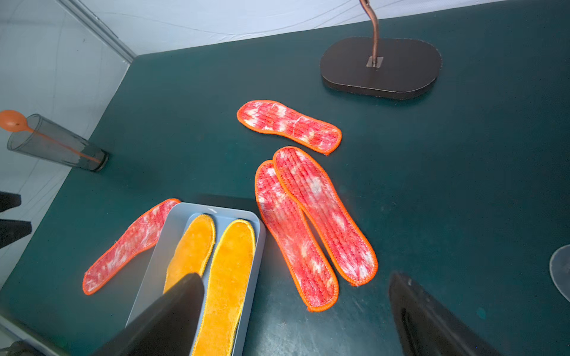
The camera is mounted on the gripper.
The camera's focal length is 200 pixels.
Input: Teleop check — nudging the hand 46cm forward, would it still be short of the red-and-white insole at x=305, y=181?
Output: no
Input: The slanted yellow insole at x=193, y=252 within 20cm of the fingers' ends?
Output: no
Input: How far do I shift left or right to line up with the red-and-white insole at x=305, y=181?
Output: I'd say 2.4cm right.
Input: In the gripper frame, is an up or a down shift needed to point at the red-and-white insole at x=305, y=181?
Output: It's down in the gripper's frame.
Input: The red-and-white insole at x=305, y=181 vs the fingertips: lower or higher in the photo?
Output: In the photo, the red-and-white insole at x=305, y=181 appears higher than the fingertips.
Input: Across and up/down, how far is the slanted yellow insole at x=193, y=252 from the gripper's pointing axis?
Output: Move the gripper 17.3cm left and 18.3cm down.
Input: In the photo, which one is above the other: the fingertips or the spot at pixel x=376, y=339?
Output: The fingertips appear above the spot at pixel x=376, y=339 in the photo.
